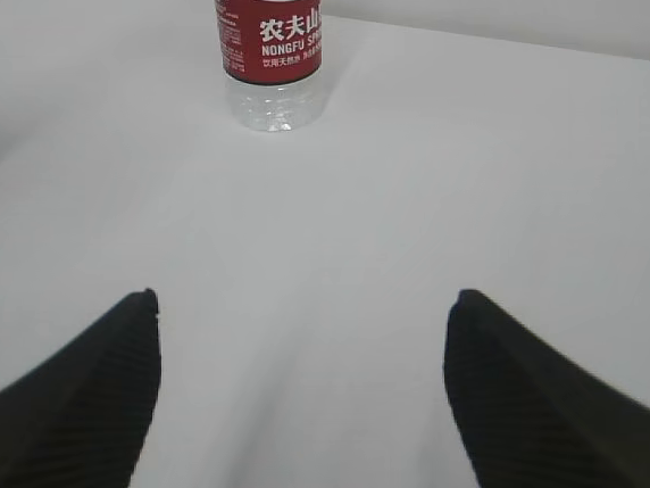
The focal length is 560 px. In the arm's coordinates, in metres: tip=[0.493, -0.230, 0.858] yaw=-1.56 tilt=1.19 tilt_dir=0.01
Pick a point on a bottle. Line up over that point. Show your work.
Bottle: at (271, 44)
Going straight down, the gripper lands at: (301, 471)
Error right in the image ≈ -0.013 m
Error up in the image ≈ 0.213 m
Image right, in the arm's axes = (cos(yaw), sin(yaw)) = (cos(-1.56), sin(-1.56)) = (0.011, -1.000)
Image up, in the arm's axes = (-sin(yaw), cos(yaw)) = (1.000, 0.011)
Move = error right · image right + error up · image up = -0.013 · (0.011, -1.000) + 0.213 · (1.000, 0.011) = (0.213, 0.015) m
Target = tip + move = (0.493, -0.230) + (0.213, 0.015) = (0.706, -0.215) m
Distance to move = √(0.213² + 0.015²) = 0.214 m
Lined up already (within 0.02 m)? 0.214 ≥ 0.02, so no
